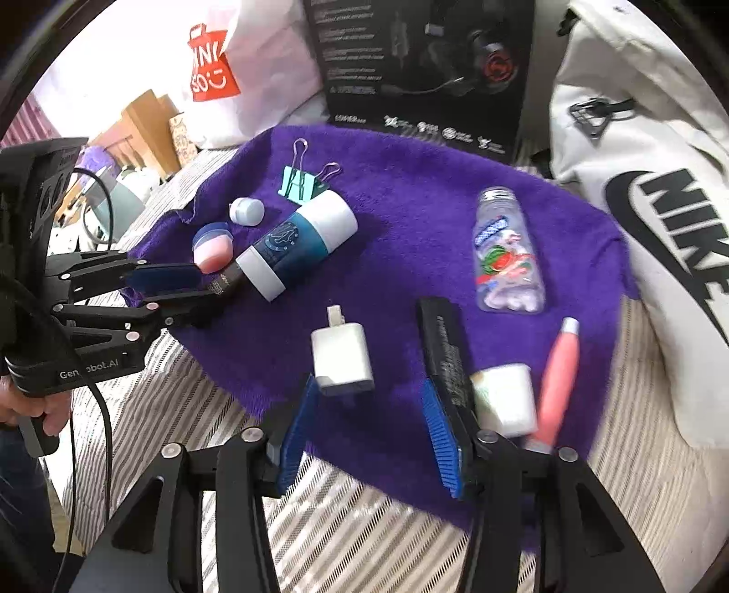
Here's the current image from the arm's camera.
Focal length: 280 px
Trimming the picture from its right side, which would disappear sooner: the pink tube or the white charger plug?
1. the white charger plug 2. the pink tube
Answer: 2
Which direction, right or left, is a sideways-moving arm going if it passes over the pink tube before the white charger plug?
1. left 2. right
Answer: 1
